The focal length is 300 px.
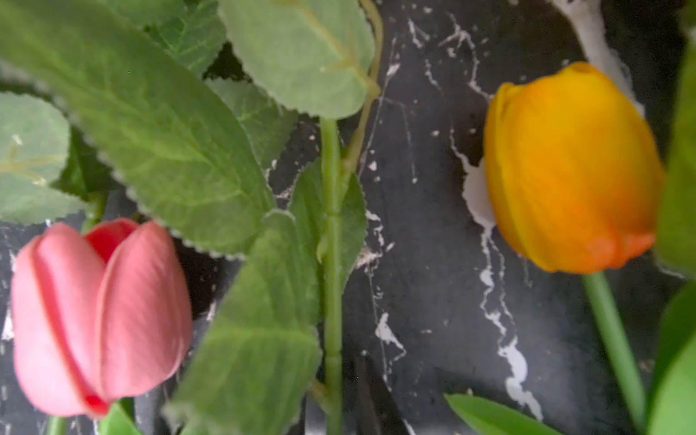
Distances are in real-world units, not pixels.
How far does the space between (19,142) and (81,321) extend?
0.041 metres

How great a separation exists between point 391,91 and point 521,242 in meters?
0.049

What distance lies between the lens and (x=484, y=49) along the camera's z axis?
3.34 inches

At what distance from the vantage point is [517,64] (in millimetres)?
86

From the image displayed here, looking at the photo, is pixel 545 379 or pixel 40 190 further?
pixel 545 379

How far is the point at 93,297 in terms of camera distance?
6.2 centimetres

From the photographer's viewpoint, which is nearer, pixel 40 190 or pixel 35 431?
pixel 40 190

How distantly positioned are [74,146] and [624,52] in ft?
0.486

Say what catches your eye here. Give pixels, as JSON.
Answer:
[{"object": "green rose stem", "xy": [331, 254]}]

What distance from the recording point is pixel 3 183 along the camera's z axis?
2.52 inches

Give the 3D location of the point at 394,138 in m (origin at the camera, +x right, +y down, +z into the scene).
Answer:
(0.013, -0.021, 0.087)

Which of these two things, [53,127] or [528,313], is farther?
[528,313]

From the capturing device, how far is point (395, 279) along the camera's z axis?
0.296 feet

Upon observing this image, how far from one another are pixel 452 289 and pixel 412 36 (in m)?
0.069

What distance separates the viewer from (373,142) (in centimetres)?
8.6

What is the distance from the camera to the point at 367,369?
79mm

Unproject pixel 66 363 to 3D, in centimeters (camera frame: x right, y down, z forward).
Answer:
(-5.7, 2.8, 6.0)

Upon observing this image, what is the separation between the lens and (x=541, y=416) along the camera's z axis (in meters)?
0.095
